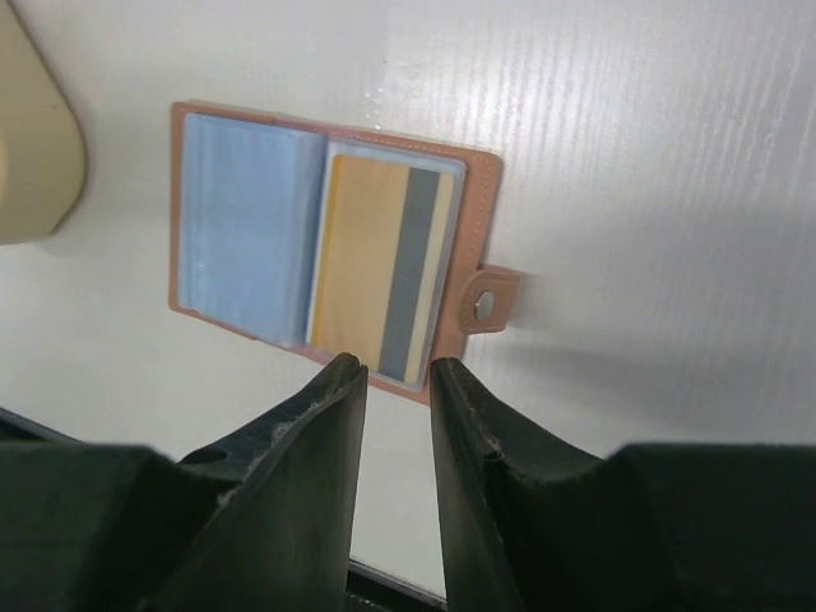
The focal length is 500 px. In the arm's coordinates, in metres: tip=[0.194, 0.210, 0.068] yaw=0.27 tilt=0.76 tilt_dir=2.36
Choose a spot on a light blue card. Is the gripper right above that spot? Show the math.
Light blue card: pixel (245, 230)
Going straight down, the gripper lands at: (469, 321)
Error right in the picture ≈ -0.102 m
Error up in the picture ≈ 0.034 m
Picture right, in the arm's axes = (cos(yaw), sin(yaw)) = (cos(0.27), sin(0.27)) = (0.964, 0.267)
Picture up, in the arm's axes = (-sin(yaw), cos(yaw)) = (-0.267, 0.964)
Move = error right × picture right + error up × picture up = -0.102 × (0.964, 0.267) + 0.034 × (-0.267, 0.964) = (-0.107, 0.006) m
Goal = tip + move = (0.194, 0.210) + (-0.107, 0.006) = (0.087, 0.216) m
Length of the move = √((-0.107)² + 0.006²) = 0.107 m
Lined up (within 0.02 m)? 0.107 ≥ 0.02, so no
